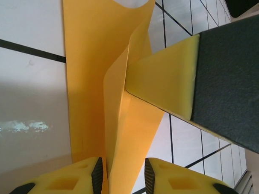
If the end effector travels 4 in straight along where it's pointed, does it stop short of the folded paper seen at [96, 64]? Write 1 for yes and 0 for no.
0
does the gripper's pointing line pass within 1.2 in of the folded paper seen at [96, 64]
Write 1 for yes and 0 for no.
0
